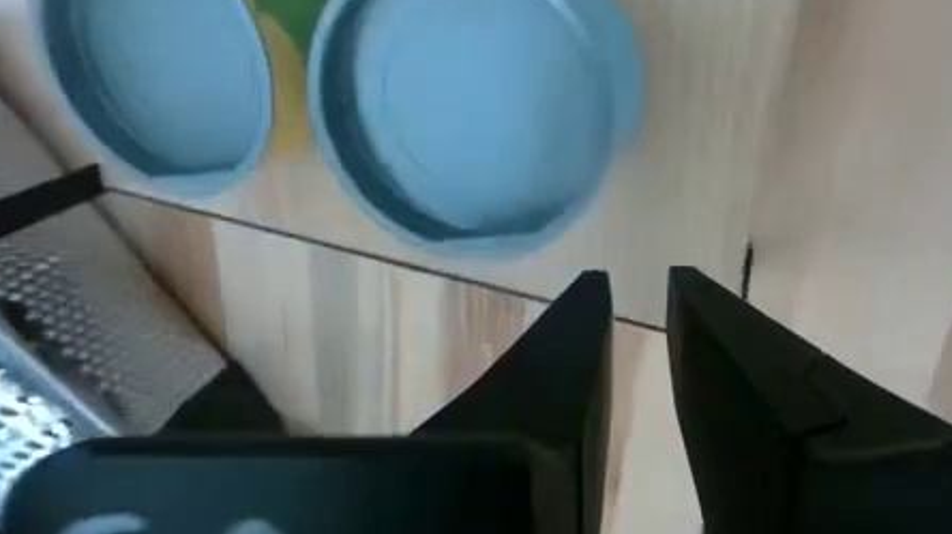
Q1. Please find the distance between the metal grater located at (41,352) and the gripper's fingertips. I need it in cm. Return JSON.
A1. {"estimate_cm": 24.3}

